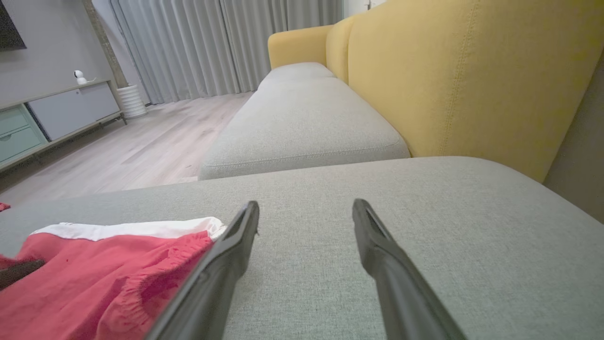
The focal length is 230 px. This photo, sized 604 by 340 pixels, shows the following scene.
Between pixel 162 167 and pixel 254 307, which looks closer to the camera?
pixel 254 307

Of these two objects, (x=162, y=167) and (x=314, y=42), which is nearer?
(x=162, y=167)

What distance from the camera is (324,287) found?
8.10 inches

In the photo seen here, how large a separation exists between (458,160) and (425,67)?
0.793ft

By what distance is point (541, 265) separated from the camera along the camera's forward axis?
204 millimetres

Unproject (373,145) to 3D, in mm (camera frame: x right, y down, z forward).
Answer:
(172, -105, 564)

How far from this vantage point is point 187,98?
361.3 cm

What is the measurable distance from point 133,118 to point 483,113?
358.3cm

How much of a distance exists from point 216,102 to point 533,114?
3.32m

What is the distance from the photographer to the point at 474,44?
1.316 ft

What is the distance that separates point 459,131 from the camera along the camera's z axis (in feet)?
1.59

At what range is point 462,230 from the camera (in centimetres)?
24.9

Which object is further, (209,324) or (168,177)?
(168,177)

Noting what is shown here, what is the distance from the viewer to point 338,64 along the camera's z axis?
1.62 metres

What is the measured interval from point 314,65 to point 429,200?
7.117 ft

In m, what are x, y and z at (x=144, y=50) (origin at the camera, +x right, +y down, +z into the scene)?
(-2.271, -1.987, 3.245)

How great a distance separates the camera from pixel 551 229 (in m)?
0.24
